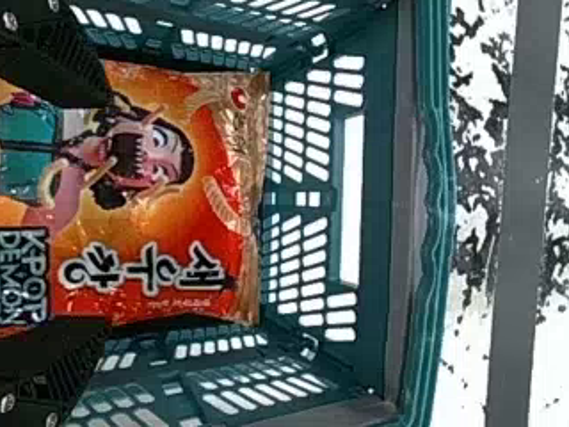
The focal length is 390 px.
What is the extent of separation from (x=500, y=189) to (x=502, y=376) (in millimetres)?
833

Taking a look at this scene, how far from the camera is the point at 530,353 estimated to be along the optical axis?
6.202 feet

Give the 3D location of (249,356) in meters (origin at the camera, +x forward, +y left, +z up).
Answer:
(0.221, 0.020, -0.082)

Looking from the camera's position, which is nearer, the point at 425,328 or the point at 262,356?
the point at 425,328

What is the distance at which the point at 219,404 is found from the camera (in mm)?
169

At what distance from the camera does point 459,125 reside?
61.28 inches

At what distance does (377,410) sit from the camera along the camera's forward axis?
171 mm

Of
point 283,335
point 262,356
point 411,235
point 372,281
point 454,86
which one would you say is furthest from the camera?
point 454,86

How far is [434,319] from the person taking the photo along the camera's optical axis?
16.5cm

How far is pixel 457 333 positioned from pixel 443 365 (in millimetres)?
143

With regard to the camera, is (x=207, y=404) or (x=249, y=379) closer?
(x=207, y=404)

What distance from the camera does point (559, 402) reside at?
6.684ft

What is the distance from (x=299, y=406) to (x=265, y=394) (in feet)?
0.060

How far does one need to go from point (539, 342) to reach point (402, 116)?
7.212 feet

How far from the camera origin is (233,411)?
16.4cm

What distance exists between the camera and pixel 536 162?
1828 millimetres

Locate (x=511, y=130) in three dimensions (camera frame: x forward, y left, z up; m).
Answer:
(1.727, -0.970, 0.357)

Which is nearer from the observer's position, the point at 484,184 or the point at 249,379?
the point at 249,379

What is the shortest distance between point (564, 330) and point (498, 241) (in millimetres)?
733

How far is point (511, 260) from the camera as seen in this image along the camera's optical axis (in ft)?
5.825

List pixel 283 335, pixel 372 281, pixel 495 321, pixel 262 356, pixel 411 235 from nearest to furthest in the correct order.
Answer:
pixel 411 235 → pixel 372 281 → pixel 262 356 → pixel 283 335 → pixel 495 321

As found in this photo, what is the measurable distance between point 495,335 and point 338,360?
1.829 metres

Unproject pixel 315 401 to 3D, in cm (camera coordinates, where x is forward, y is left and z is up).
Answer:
(17.6, -1.4, -8.5)
